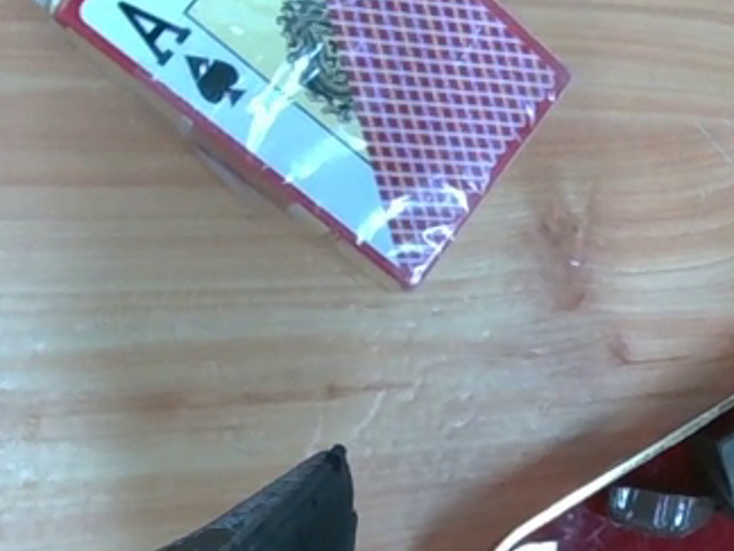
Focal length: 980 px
Judging by eye, the spot at (x=227, y=180) is 0.236 m from the camera.
The spot at (x=14, y=164) lies at roughly 0.227 m from the camera.
The image puts the spot at (x=98, y=116) at a depth of 0.230 m.
